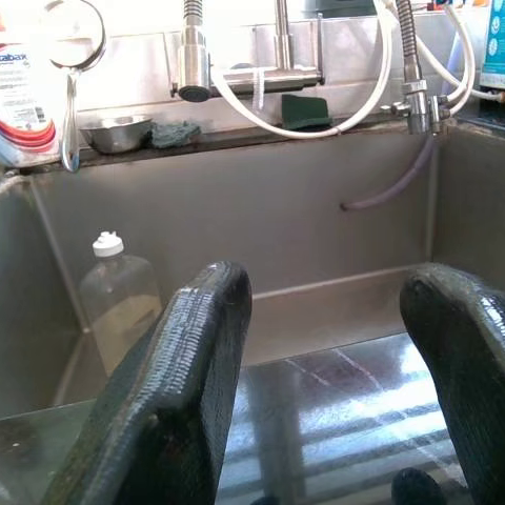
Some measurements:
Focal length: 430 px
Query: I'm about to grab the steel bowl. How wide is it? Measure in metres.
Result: 0.071 meters.
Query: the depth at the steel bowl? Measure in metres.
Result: 0.485 meters.
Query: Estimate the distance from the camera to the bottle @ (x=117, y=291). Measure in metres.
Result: 0.445 meters.
